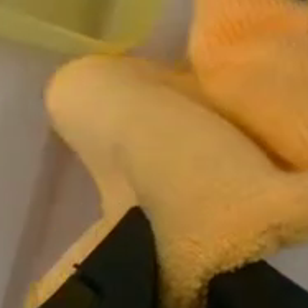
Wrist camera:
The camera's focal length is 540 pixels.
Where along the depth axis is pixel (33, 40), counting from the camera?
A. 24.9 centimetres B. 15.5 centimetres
A

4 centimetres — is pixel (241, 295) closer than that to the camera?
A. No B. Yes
A

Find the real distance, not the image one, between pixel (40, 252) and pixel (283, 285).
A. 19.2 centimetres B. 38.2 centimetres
A

